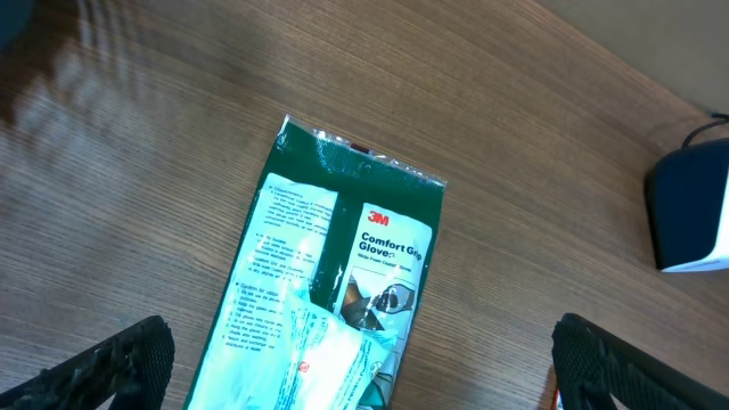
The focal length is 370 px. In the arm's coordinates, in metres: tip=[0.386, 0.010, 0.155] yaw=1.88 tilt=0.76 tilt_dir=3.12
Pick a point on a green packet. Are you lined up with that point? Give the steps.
Green packet: at (317, 309)
Spot straight below the gripper: (296, 314)
Gap right in the image ≈ 0.014 m
Gap up in the image ≈ 0.003 m
Image right, in the arm's axes = (cos(yaw), sin(yaw)) = (cos(1.88), sin(1.88)) = (-0.304, 0.953)
Image up, in the arm's axes = (-sin(yaw), cos(yaw)) = (-0.953, -0.304)
Move = gap right × image right + gap up × image up = 0.014 × (-0.304, 0.953) + 0.003 × (-0.953, -0.304) = (-0.007, 0.012) m
Goal = tip + move = (0.386, 0.010) + (-0.007, 0.012) = (0.379, 0.022) m
Distance to move = √((-0.007)² + 0.012²) = 0.014 m
Lined up (within 0.02 m)? 0.014 < 0.02, so yes
